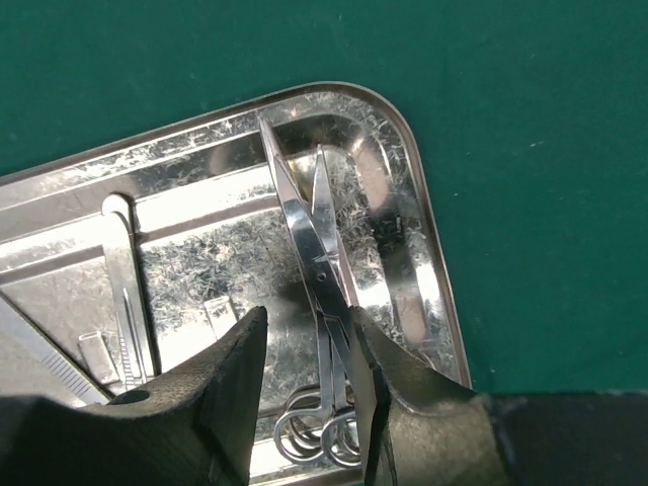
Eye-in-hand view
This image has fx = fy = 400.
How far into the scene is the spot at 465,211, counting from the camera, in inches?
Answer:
6.2
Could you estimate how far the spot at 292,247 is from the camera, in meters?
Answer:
0.160
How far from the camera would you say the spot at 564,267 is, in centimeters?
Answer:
16.1
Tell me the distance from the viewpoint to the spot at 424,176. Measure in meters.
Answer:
0.153
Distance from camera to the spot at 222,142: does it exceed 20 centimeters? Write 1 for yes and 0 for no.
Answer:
0
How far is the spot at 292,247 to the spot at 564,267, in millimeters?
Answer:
112
